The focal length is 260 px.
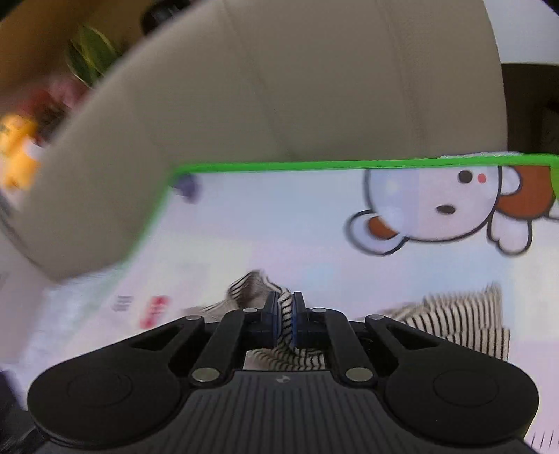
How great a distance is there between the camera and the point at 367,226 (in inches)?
10.41

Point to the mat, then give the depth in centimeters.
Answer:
[280, 224], 32.0 centimeters

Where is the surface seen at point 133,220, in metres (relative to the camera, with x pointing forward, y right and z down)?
(0.468, -0.287, -0.037)

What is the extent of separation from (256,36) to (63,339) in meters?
0.639

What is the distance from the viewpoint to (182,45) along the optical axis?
262mm

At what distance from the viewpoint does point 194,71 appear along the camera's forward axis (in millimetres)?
286

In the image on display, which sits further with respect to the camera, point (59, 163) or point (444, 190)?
point (59, 163)

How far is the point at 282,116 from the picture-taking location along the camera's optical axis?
31.4cm

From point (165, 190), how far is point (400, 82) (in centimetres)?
38.3

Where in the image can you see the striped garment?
(285, 311)

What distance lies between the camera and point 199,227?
0.382 m

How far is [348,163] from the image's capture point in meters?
0.303

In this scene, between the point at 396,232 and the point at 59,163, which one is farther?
the point at 59,163

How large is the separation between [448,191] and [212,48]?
320mm

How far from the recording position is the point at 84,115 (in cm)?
33.5

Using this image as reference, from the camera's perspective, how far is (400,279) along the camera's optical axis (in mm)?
213

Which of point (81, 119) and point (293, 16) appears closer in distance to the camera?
point (293, 16)

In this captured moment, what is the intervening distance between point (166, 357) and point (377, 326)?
65 mm

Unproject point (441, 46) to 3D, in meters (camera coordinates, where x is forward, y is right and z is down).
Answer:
(0.207, 0.190, -0.227)
